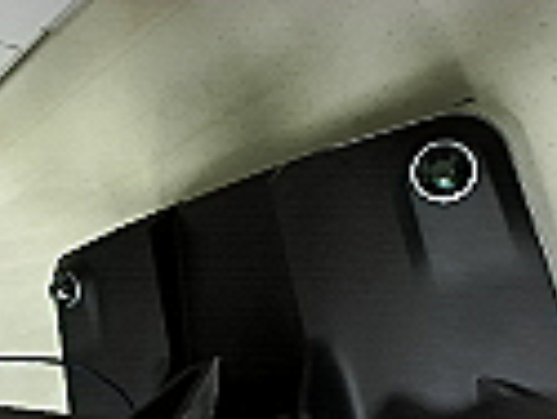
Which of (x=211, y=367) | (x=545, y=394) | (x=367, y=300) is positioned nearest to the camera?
(x=211, y=367)

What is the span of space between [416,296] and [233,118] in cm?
54.1

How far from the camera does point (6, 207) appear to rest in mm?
1177

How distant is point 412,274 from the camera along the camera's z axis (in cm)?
36.3

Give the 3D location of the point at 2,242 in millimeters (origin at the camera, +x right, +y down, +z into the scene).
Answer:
(-818, 99, 1202)

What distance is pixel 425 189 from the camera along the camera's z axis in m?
0.353

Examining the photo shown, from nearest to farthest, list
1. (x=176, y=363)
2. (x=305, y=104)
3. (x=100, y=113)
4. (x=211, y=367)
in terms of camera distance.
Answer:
(x=211, y=367) → (x=176, y=363) → (x=305, y=104) → (x=100, y=113)

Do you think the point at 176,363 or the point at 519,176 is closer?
the point at 519,176

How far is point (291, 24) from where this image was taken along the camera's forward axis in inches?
28.45

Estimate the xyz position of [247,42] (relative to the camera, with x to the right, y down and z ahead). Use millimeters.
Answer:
(-59, -317, 763)

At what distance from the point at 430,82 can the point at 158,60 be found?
0.560 meters

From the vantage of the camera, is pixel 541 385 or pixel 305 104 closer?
pixel 541 385

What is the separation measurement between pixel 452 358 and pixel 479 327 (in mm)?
36

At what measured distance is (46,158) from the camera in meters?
1.063

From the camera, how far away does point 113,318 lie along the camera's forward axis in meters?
0.557

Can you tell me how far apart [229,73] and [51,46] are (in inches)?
21.73

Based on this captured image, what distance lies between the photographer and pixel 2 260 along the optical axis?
1.209 meters

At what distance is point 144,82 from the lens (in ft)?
2.896

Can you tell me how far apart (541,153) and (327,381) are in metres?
0.420

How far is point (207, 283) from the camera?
53.2 centimetres

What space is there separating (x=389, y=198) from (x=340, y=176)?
54 millimetres

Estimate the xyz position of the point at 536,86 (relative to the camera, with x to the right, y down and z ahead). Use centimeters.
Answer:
(35.1, -16.7, 54.0)

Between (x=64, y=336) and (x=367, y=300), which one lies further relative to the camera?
(x=64, y=336)
